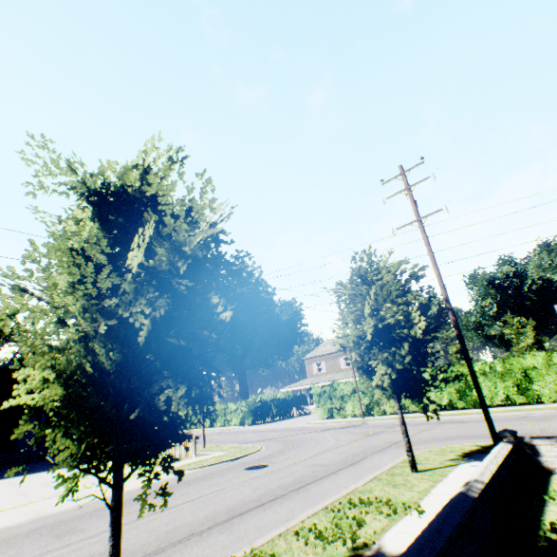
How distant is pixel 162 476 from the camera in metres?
13.8

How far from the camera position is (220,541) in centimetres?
656

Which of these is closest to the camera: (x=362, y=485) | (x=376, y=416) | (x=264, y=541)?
(x=264, y=541)

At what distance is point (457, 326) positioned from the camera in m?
11.6

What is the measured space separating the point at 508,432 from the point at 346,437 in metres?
10.9

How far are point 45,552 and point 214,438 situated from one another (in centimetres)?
2196

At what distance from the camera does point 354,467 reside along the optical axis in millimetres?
11091

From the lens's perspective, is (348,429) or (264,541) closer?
(264,541)

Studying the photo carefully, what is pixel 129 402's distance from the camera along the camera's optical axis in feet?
13.4

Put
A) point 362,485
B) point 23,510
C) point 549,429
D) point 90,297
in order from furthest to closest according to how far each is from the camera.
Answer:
point 549,429 > point 23,510 > point 362,485 > point 90,297

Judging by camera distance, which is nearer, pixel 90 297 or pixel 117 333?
pixel 117 333

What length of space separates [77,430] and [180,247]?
8.09 ft

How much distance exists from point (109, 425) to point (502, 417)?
20969 millimetres

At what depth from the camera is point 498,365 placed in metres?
21.6

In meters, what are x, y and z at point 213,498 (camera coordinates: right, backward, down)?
(-2.05, -9.61, 6.95)

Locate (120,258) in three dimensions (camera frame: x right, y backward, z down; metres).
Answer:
(-2.48, -4.77, -0.31)

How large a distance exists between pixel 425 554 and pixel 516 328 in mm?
47418

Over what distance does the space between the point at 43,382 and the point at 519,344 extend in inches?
1950

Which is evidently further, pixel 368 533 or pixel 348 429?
pixel 348 429

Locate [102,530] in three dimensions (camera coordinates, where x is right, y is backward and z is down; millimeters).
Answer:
(-4717, -8134, 6737)

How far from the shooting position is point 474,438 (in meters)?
12.8

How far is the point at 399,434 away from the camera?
16.6 metres

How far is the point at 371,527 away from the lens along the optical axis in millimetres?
5977
